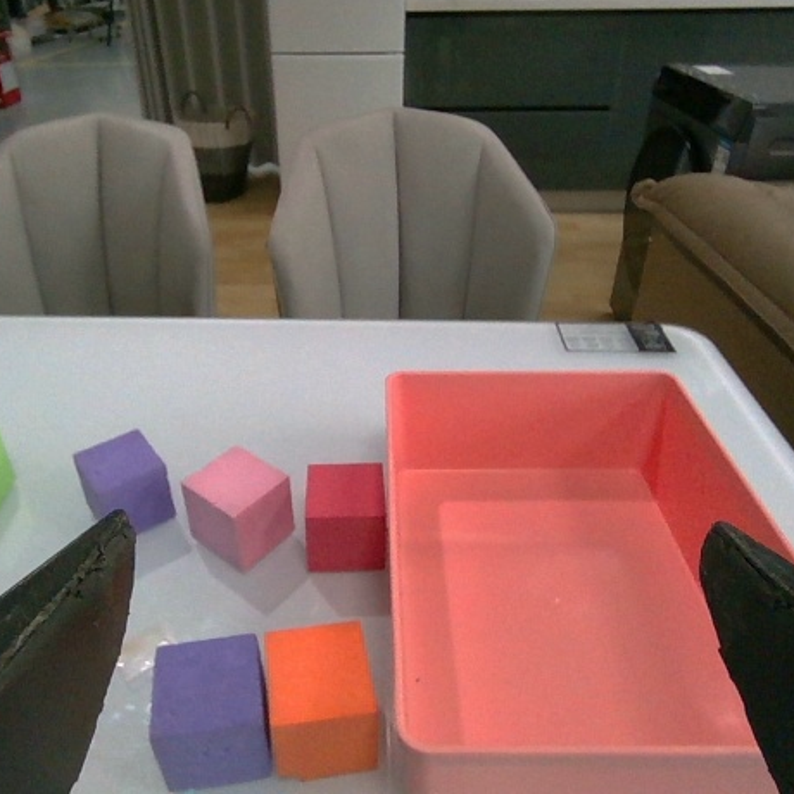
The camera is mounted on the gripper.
Robot, how far are your fingertips from the orange block in centimeters? -> 31.4 cm
